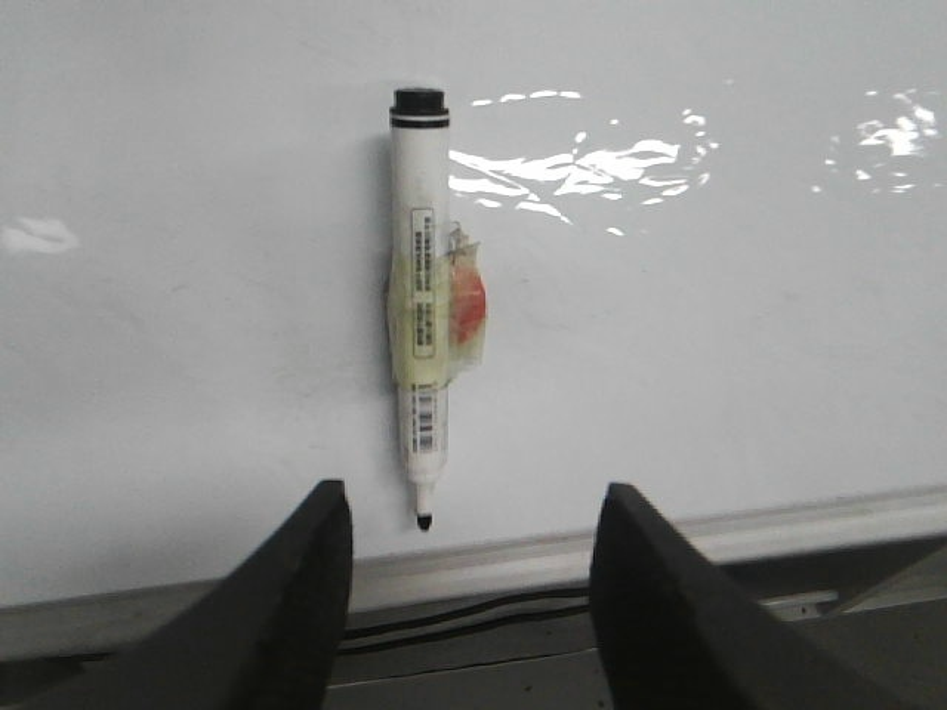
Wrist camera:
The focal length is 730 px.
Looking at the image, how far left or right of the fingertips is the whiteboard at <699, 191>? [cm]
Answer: 7.3 cm to the right
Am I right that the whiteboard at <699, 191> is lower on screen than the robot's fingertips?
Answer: no
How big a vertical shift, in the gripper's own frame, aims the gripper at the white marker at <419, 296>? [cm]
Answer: 0.8 cm up
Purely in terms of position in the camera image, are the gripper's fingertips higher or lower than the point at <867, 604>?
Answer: higher
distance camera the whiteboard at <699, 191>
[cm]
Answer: around 23.0 cm
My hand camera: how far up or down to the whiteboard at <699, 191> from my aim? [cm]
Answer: 3.1 cm up
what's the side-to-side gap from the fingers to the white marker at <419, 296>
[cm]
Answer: 1.4 cm to the left
